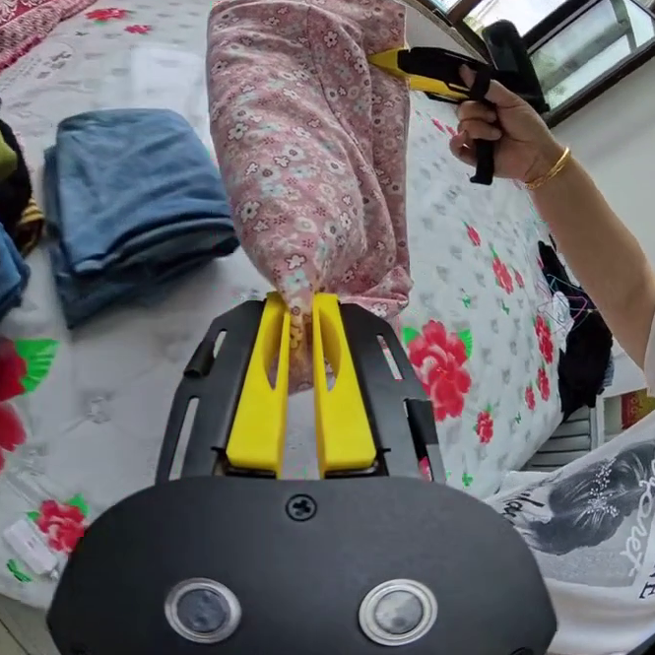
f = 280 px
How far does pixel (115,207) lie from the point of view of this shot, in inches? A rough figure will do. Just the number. 9
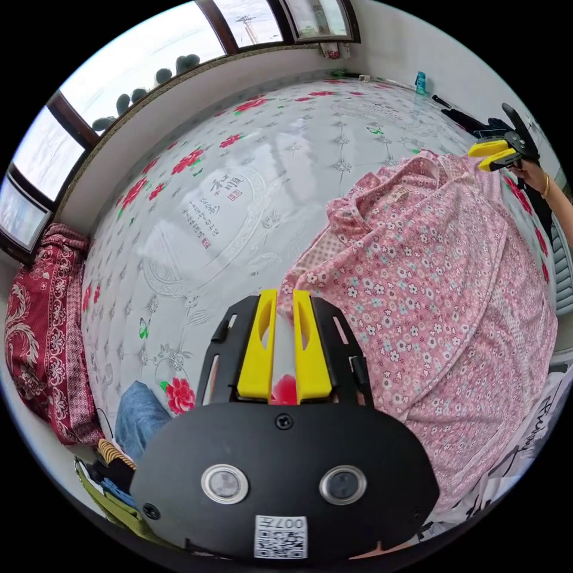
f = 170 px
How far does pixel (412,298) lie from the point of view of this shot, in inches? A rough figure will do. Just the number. 7
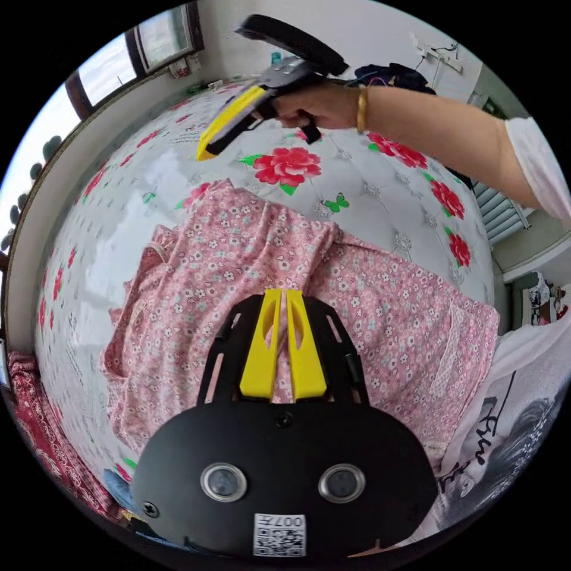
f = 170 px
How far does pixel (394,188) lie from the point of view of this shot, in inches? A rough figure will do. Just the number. 10
